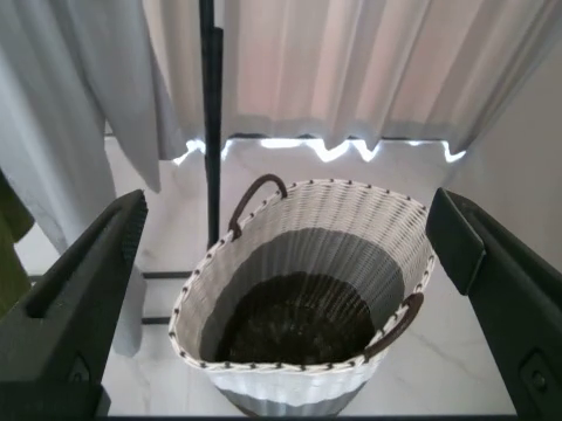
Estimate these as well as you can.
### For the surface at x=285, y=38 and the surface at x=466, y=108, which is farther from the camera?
The surface at x=466, y=108

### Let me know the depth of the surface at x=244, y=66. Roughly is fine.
1.3 m

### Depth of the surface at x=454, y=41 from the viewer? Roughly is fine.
1.4 m

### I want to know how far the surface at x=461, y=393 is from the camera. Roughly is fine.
1.0 m

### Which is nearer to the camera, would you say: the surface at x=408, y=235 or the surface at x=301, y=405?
The surface at x=301, y=405

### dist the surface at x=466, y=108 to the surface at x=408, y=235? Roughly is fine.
1.1 m

